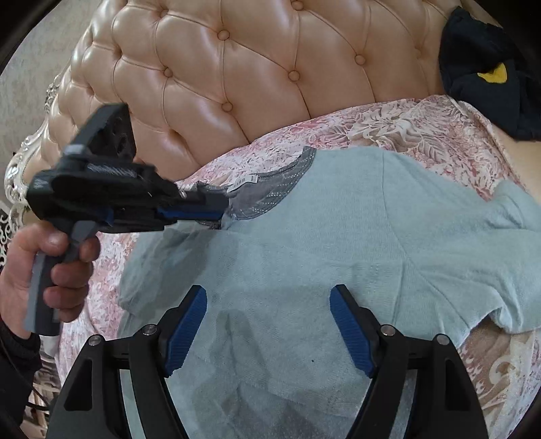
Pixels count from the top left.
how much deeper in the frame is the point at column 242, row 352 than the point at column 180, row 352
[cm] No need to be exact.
4
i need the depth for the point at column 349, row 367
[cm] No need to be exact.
9
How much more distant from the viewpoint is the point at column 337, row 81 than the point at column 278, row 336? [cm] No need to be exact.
17
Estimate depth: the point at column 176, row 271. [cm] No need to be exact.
19
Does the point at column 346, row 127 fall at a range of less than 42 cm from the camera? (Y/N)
Y
